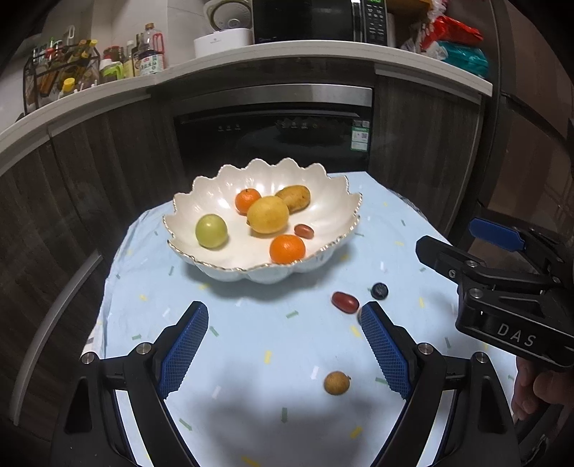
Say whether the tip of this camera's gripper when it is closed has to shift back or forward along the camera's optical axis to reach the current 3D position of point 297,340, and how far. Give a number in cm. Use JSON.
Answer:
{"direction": "forward", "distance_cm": 8.3}

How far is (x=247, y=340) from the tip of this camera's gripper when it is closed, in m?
0.114

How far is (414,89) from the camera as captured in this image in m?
0.371

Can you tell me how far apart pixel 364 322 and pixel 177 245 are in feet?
0.751

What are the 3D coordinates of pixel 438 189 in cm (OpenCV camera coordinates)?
(45.6, -16.1, 52.4)

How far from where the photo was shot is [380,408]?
145mm

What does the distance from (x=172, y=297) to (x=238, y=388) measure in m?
0.146

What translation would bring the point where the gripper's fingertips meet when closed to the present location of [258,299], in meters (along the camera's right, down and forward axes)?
(-0.030, 0.031, 0.125)

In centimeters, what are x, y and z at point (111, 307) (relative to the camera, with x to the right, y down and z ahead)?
(-24.2, 8.9, 22.9)

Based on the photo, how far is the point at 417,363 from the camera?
6.4 cm

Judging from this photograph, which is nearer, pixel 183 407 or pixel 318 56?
pixel 183 407

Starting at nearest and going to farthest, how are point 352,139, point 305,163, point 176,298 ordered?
point 176,298, point 352,139, point 305,163

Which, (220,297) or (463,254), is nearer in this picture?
(463,254)

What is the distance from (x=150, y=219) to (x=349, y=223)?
14.82 inches

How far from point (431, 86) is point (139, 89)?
0.791 meters

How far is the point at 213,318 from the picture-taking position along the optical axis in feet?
0.767

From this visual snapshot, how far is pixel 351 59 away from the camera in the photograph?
0.368 m

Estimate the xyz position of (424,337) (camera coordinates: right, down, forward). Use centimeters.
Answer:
(15.6, 10.4, 19.4)

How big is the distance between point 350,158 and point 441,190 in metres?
0.300

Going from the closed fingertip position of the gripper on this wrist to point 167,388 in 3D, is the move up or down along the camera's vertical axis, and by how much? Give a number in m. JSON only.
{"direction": "down", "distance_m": 0.019}

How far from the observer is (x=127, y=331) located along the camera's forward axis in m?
0.208

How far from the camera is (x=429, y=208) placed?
0.571m

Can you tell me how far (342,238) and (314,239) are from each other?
0.274ft

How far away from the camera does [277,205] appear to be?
310 millimetres

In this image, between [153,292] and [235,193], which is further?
[235,193]

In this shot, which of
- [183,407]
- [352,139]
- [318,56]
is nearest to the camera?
[183,407]

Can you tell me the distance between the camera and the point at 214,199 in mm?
375
